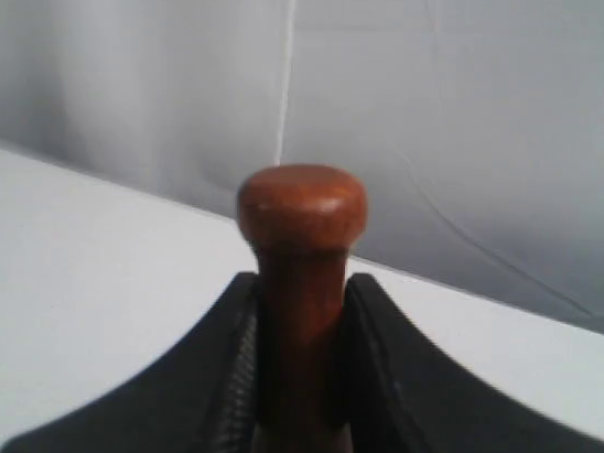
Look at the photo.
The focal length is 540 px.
How far off is pixel [119, 39] from whoever took this picture? Use a full sentence.
Looking through the camera, pixel [119, 39] is about 54.4 centimetres away.
Camera distance of the reddish-brown pestle near [300, 279]? Use a full sentence.
Measured from the camera, the reddish-brown pestle near [300, 279] is 10.1 centimetres away.
If I drew a straight line from the reddish-brown pestle near [300, 279] to pixel [119, 39], how long would it be? Use a full sentence.
The segment joining the reddish-brown pestle near [300, 279] and pixel [119, 39] has a length of 52.0 centimetres.
Straight-line distance, the grey curtain near [441, 90] to pixel [576, 195]? Use a full sentence.
The estimated distance from pixel [576, 195] to the grey curtain near [441, 90] is 14.0 centimetres.
